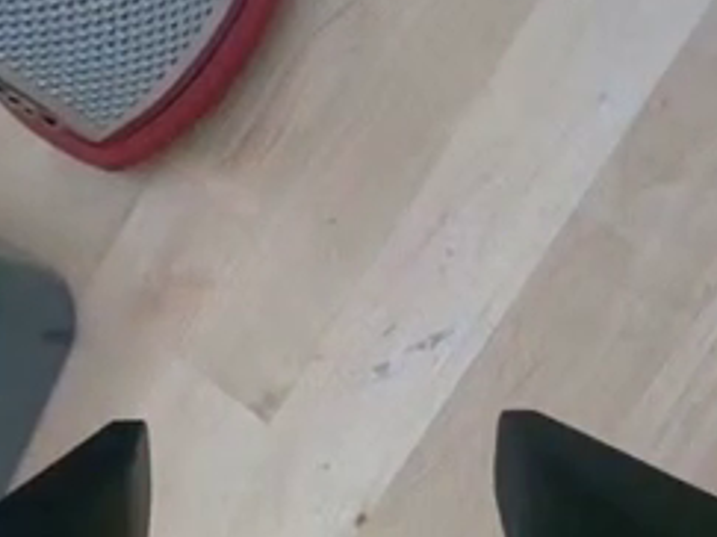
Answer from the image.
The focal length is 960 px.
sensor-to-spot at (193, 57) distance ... 32.6 cm
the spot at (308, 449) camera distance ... 32.5 cm
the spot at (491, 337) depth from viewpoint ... 31.1 cm
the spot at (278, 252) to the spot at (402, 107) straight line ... 6.5 cm
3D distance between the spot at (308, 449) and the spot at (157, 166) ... 12.1 cm
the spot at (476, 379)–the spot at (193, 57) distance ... 14.4 cm
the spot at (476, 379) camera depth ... 31.0 cm
